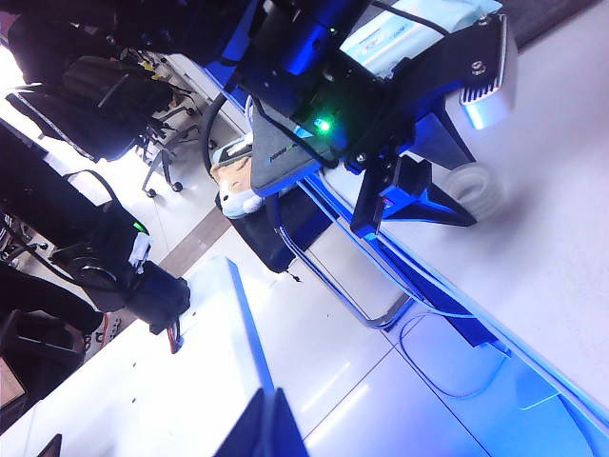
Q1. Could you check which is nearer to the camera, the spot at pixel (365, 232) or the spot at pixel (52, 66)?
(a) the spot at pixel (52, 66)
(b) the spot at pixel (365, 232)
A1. (b)

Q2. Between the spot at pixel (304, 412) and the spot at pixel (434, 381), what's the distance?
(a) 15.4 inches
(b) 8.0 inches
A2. (a)

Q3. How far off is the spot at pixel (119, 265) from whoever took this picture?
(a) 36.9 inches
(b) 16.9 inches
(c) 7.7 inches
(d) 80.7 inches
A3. (b)

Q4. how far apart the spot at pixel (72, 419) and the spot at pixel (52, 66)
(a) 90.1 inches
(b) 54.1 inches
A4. (a)

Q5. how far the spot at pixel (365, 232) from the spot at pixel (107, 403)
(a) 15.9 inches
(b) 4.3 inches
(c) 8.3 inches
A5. (a)

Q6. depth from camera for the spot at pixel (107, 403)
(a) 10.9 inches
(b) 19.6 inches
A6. (b)

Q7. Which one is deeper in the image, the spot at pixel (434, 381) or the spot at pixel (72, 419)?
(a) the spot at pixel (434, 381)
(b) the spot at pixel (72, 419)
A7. (a)

